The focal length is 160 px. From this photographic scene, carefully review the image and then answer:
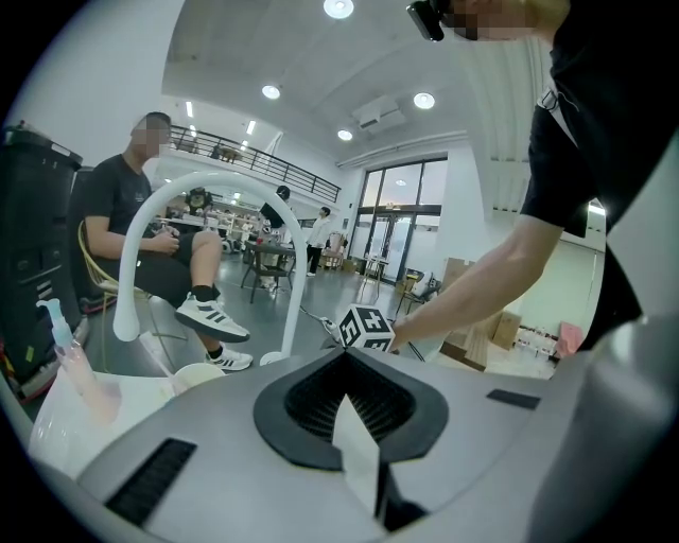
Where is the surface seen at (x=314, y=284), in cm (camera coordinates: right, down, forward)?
(-56.6, 30.3, 325.2)

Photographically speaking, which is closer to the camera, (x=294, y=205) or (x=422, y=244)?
(x=422, y=244)

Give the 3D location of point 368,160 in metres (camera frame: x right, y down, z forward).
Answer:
(1.040, -4.295, 5.520)

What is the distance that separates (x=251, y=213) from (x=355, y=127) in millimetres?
4857

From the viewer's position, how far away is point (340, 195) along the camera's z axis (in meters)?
6.59

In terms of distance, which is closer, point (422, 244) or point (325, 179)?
point (422, 244)

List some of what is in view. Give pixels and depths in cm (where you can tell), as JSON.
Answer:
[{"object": "pump bottle", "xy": [63, 338]}, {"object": "faucet arch", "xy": [204, 178], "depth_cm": 10.7}]

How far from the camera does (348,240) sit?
6199mm

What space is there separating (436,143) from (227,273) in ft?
21.27

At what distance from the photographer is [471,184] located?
10.555 ft

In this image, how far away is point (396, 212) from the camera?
16.977ft

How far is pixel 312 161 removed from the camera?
18.717ft

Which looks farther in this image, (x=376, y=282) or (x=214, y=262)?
(x=376, y=282)

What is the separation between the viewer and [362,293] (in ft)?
11.17

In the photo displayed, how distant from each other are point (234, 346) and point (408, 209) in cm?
548.5

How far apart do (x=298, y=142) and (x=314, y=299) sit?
6286 mm

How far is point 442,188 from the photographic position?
13.377 ft

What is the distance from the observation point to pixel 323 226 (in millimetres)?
3702
